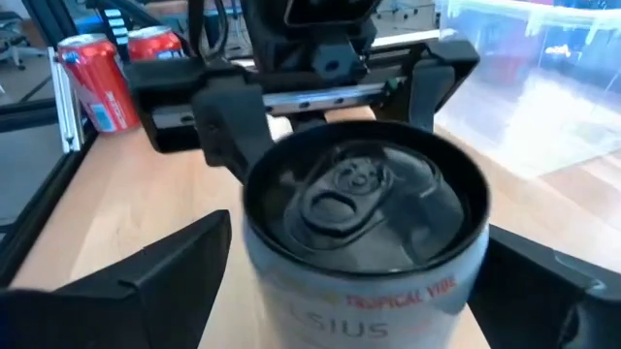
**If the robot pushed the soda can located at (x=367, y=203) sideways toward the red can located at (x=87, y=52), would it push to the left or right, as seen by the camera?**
Left.

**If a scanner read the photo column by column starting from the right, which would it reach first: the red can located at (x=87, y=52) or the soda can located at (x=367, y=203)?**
The soda can.

